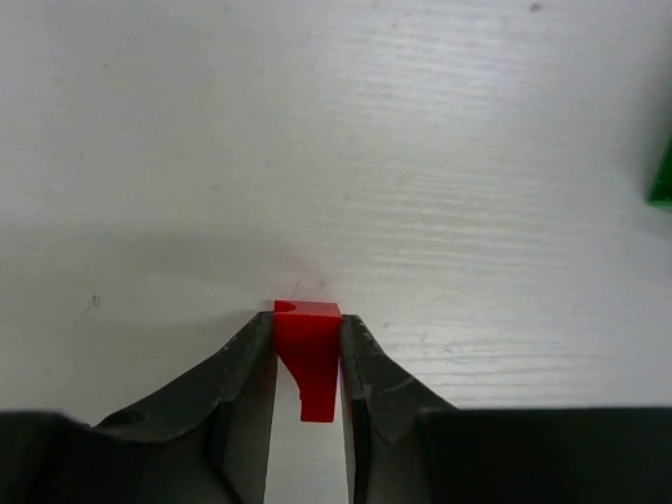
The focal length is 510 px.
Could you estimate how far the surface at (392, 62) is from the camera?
About 15.5 centimeters
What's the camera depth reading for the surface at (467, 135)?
About 16.0 centimeters
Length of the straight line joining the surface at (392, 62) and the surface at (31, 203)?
About 11.6 centimeters
